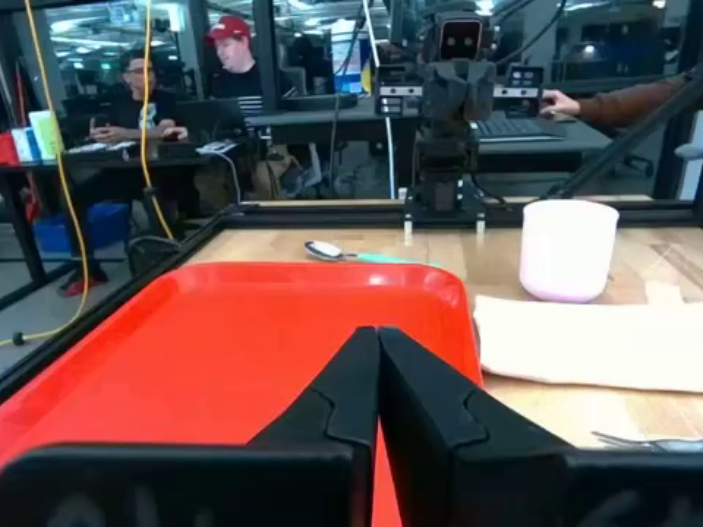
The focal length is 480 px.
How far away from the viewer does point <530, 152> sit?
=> roughly 99.5 centimeters
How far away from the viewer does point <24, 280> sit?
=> roughly 271.9 centimeters
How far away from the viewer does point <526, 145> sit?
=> roughly 99.5 centimeters
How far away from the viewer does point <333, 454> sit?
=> roughly 3.6 centimeters
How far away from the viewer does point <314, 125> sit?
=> roughly 107.5 centimeters
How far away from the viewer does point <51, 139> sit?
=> roughly 207.4 centimeters
